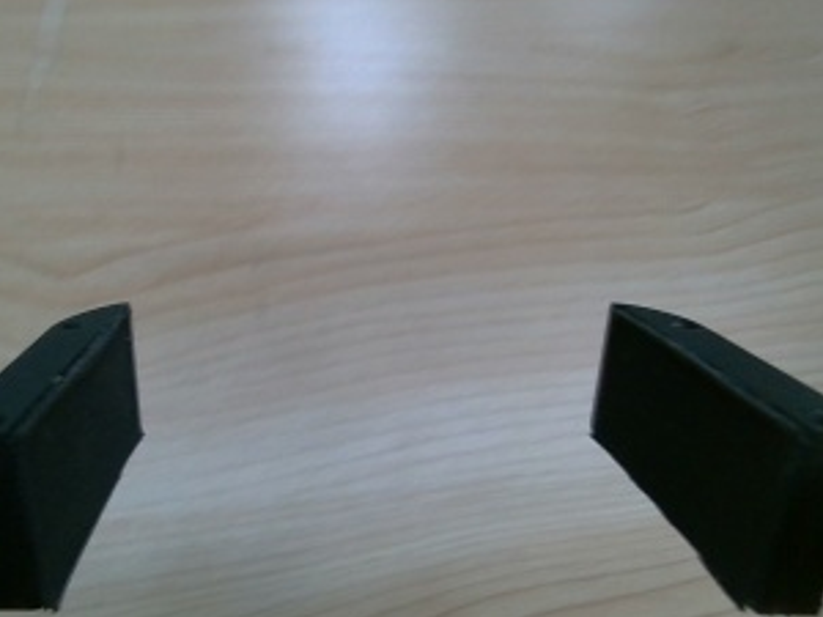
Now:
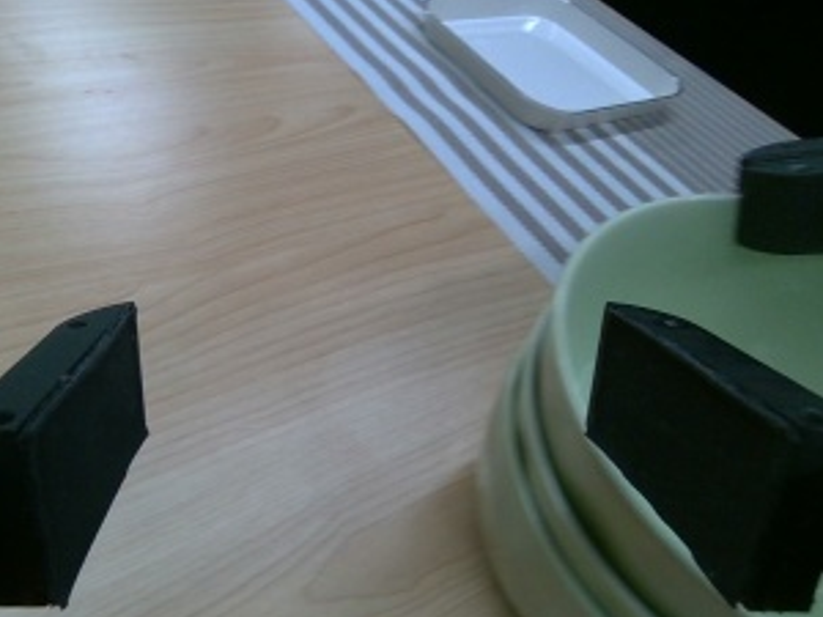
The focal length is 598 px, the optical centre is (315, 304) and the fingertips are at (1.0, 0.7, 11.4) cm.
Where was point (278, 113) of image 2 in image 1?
[822, 35]
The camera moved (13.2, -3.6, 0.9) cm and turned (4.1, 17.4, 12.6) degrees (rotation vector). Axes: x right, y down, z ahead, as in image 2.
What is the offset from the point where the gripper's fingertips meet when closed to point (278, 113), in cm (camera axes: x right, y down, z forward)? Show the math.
Same point in image 1: (822, 35)
Lens distortion: small
Without the rotation = (822, 35) rotated by (-4.1, -17.4, -12.6) degrees = (510, 56)
Parallax in x = 510 − 278 = 232 px
Pixels from centre = 510 − 315 = 195 px
Depth = (focal length × move right − pixels from centre × move ahead) ÷ parallax = (598 × 13.2 − 195 × 0.9) ÷ 232 = (7893.6 − 175.5) ÷ 232 = 7718.1 ÷ 232 = 33.3 cm
Right of the camera = (x − centre x) × depth ÷ focal length = (278 − 315) × 33.3 ÷ 598 = -2.1 cm
Down from the camera = (y − centre y) × depth ÷ focal length = (113 − 304) × 33.3 ÷ 598 = -10.6 cm
From the fingertips = (right, down, depth) − fingertips = (-2.1, -10.6, 33.3) − (1.0, 0.7, 11.4) = (-3.1, -11.3, 21.9) cm
Would the fingertips close on that exact spot? no
